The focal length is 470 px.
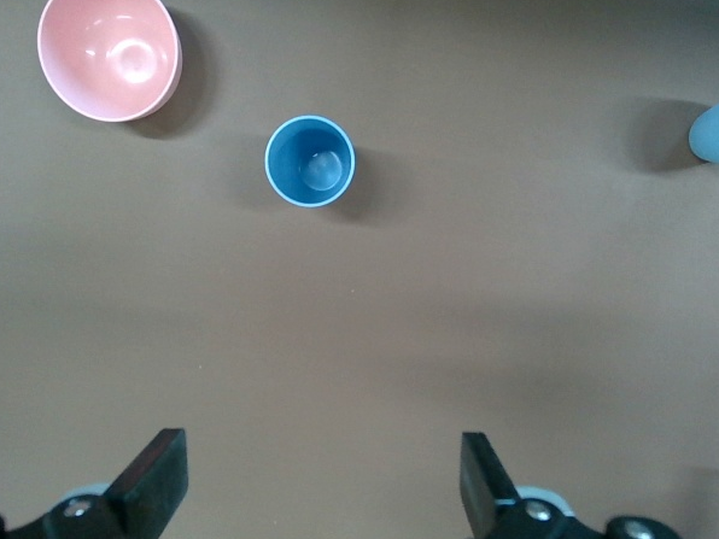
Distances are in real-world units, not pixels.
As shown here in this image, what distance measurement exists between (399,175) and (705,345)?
41.0 cm

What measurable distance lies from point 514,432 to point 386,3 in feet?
1.67

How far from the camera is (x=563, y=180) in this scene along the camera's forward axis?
51.5 centimetres

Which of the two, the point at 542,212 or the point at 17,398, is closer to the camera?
the point at 542,212

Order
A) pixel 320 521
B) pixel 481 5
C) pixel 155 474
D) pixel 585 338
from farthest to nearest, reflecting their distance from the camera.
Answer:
pixel 320 521, pixel 585 338, pixel 481 5, pixel 155 474

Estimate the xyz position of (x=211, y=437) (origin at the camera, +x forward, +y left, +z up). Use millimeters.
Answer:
(570, 182, -206)

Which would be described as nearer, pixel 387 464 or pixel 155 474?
pixel 155 474

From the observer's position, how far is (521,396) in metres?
0.56

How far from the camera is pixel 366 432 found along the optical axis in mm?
565

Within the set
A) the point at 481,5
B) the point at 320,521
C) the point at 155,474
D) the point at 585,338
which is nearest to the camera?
the point at 155,474

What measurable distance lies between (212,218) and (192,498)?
1.166 feet

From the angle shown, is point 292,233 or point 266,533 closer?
point 292,233

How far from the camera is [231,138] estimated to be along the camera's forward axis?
1.682ft

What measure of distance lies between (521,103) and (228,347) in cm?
43.0

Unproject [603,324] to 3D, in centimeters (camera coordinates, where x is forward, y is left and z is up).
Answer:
(54.0, -28.4, -6.5)

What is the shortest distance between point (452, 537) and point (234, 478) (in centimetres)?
28.7

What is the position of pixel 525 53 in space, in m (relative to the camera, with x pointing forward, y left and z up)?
(0.494, -0.176, 0.229)

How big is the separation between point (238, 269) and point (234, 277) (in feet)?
0.04

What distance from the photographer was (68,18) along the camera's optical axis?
458mm

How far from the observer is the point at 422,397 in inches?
21.93

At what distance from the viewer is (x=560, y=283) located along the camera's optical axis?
533 millimetres

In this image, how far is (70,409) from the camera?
56.7 cm

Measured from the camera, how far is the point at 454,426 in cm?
56.2
